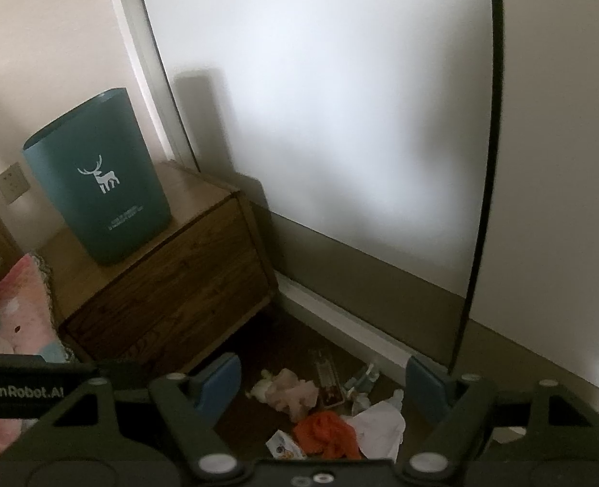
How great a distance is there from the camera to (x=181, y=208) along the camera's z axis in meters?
0.759

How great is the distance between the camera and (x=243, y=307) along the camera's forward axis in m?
0.920

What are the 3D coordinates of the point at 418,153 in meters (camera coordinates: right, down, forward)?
(0.161, -0.128, 0.460)

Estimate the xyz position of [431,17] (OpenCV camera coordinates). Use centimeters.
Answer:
(14.1, -26.1, 32.1)

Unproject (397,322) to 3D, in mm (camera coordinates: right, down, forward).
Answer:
(216, 172, 745)

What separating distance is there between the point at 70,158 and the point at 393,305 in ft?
2.264

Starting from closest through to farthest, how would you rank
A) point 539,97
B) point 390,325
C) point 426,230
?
point 539,97, point 426,230, point 390,325

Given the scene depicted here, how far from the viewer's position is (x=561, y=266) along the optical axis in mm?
347

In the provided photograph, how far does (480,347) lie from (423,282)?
0.157 metres

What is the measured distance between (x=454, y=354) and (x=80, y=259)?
0.826m

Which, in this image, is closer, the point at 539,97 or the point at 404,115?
the point at 539,97

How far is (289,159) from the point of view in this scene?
69.2cm

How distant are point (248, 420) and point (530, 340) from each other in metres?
0.688

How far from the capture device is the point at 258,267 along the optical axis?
90.8cm

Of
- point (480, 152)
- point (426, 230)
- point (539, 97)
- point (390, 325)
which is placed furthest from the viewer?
point (390, 325)

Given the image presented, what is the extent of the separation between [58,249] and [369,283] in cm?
78.1

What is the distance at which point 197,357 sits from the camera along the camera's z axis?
860 mm

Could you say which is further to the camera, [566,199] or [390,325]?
[390,325]

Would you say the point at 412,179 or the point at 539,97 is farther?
the point at 412,179

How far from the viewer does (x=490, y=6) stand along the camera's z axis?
26.1cm

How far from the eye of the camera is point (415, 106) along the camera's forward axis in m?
0.418

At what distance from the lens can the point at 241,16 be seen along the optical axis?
0.544m

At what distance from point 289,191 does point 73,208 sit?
0.447 m
